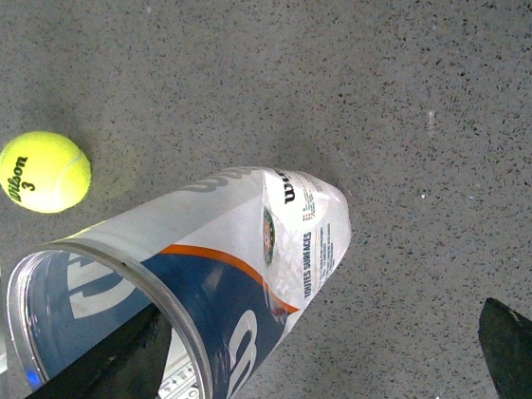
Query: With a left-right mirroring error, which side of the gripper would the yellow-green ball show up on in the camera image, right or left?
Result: Right.
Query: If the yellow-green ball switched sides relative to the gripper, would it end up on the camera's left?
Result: No.
